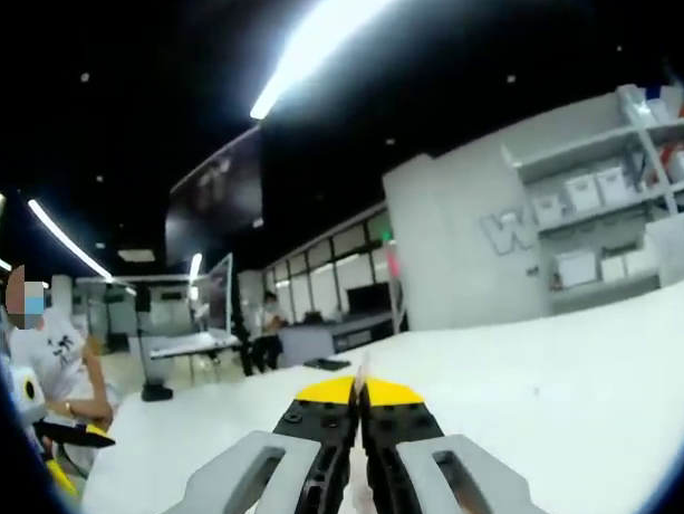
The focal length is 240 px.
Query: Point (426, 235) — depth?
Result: approx. 270 centimetres
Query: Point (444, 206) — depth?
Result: approx. 263 centimetres
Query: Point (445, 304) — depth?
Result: approx. 247 centimetres
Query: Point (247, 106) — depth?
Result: approx. 178 centimetres
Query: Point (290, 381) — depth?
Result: approx. 58 centimetres
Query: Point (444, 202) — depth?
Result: approx. 264 centimetres
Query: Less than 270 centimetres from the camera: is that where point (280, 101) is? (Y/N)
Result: Y
